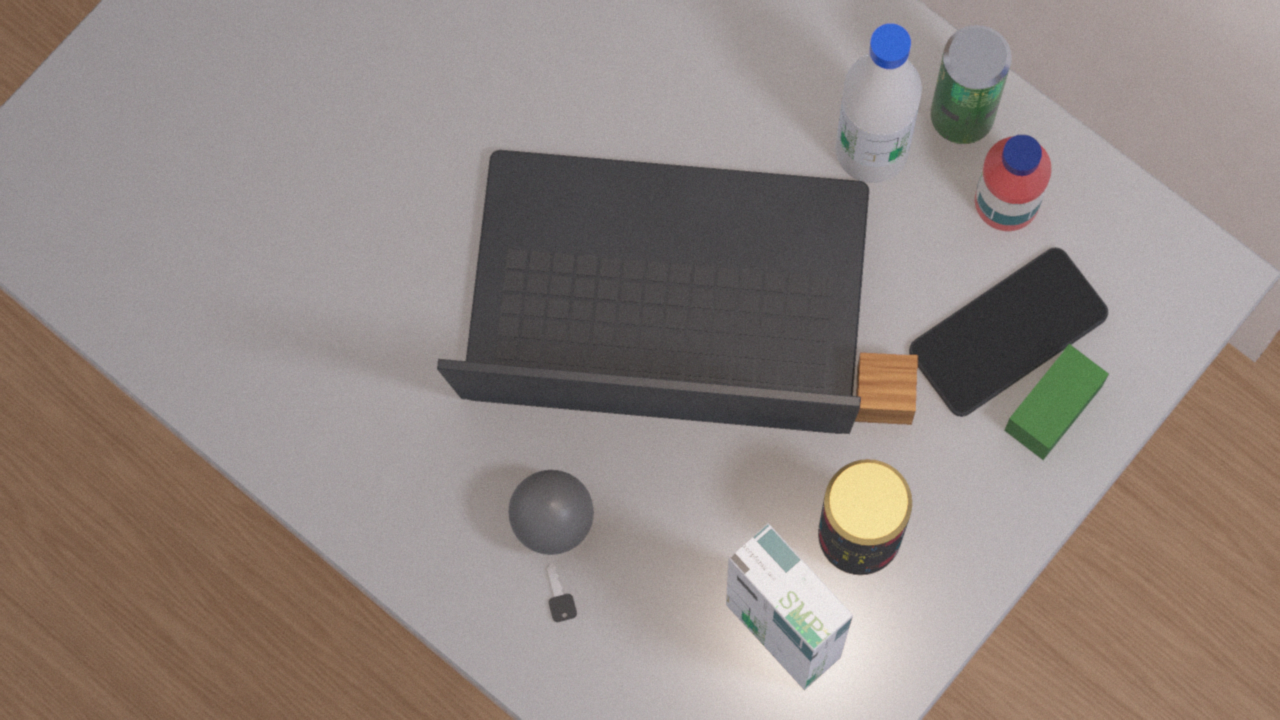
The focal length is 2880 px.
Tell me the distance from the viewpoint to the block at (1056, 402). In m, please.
2.26 metres

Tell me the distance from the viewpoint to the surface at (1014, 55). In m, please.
2.85 metres

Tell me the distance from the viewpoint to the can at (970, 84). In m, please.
2.23 metres

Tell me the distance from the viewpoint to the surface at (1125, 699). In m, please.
2.98 metres

